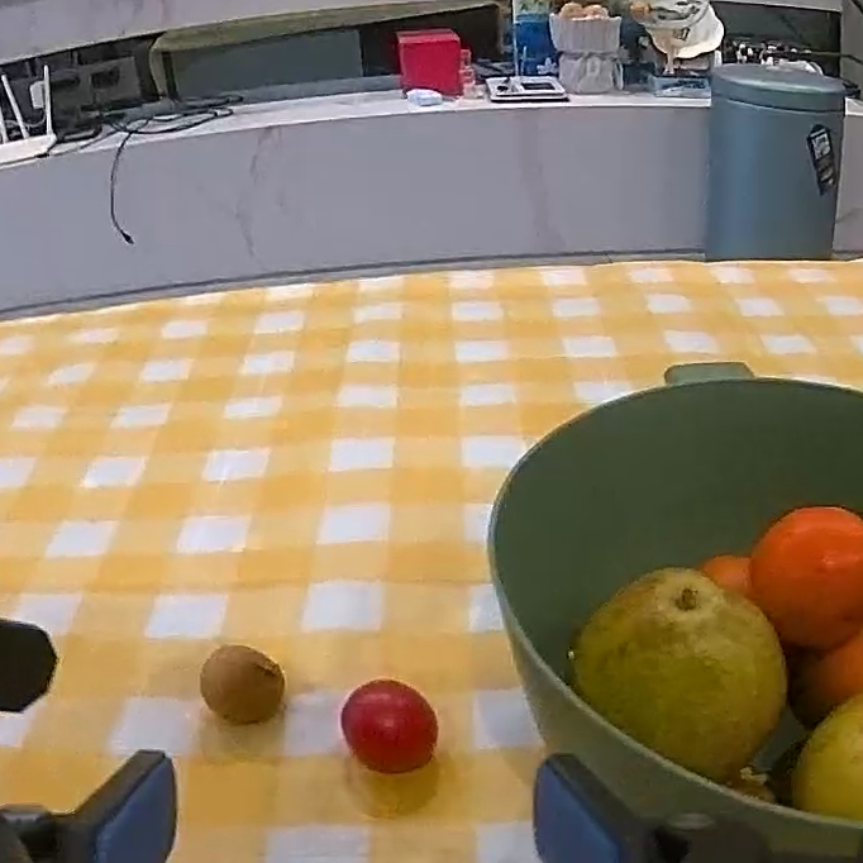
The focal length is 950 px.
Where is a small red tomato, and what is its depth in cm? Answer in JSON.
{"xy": [390, 726], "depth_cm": 28.8}
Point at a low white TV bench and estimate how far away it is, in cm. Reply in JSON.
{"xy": [243, 186], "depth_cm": 171.4}
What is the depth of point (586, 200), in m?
1.717
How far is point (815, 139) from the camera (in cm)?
138.7
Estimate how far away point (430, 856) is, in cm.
26.8
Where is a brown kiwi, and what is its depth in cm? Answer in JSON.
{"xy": [243, 683], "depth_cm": 31.1}
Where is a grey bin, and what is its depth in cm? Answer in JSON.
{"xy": [772, 158], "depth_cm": 143.1}
